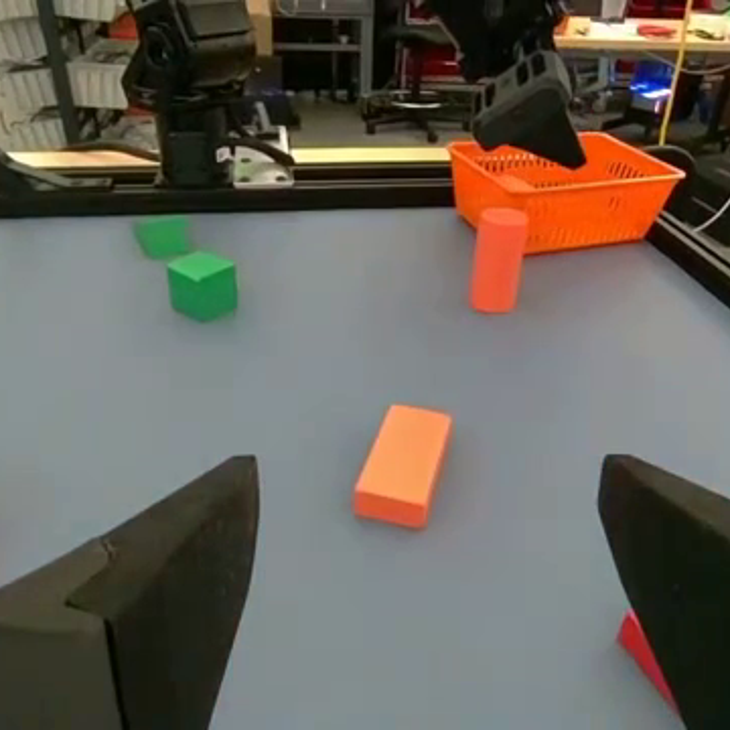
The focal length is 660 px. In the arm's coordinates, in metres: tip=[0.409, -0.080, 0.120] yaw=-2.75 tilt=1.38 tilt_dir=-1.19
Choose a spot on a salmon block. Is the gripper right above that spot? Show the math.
Salmon block: pixel (404, 463)
Where the gripper would land: below the picture
Error right in the picture ≈ 0.009 m
Error up in the picture ≈ 0.131 m
Picture right, in the arm's axes = (cos(yaw), sin(yaw)) = (cos(-2.75), sin(-2.75)) = (-0.924, -0.382)
Picture up, in the arm's axes = (-sin(yaw), cos(yaw)) = (0.382, -0.924)
Move = error right × picture right + error up × picture up = 0.009 × (-0.924, -0.382) + 0.131 × (0.382, -0.924) = (0.042, -0.124) m
Target = tip + move = (0.409, -0.080) + (0.042, -0.124) = (0.451, -0.204) m
Distance to move = √(0.042² + (-0.124)²) = 0.131 m
Lined up (within 0.02 m)? 0.131 ≥ 0.02, so no
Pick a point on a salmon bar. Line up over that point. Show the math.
Salmon bar: pixel (497, 260)
Where the gripper would land: below the picture
Error right in the picture ≈ 0.073 m
Error up in the picture ≈ 0.291 m
Picture right, in the arm's axes = (cos(yaw), sin(yaw)) = (cos(-2.75), sin(-2.75)) = (-0.924, -0.382)
Picture up, in the arm's axes = (-sin(yaw), cos(yaw)) = (0.382, -0.924)
Move = error right × picture right + error up × picture up = 0.073 × (-0.924, -0.382) + 0.291 × (0.382, -0.924) = (0.044, -0.297) m
Target = tip + move = (0.409, -0.080) + (0.044, -0.297) = (0.453, -0.377) m
Distance to move = √(0.044² + (-0.297)²) = 0.300 m
Lined up already (within 0.02 m)? 0.300 ≥ 0.02, so no
